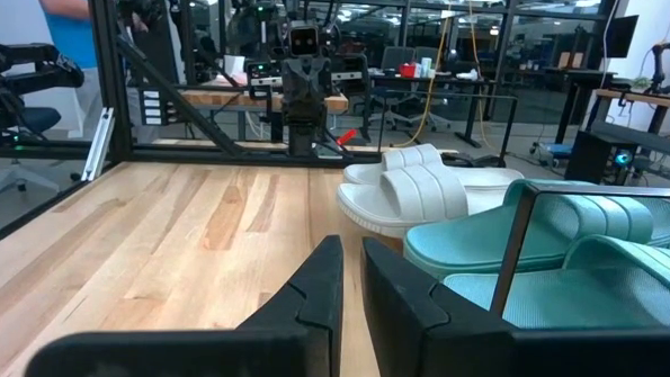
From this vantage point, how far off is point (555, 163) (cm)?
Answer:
Roughly 391.1 cm.
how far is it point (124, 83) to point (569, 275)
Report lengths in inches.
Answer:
The distance is about 29.6 in.
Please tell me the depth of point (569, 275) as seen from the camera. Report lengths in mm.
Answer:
The depth is 306 mm.
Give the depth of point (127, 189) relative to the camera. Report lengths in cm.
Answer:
About 59.5 cm from the camera.
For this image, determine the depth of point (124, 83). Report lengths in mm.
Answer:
Close to 680 mm.
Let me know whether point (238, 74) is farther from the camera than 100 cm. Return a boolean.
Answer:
true
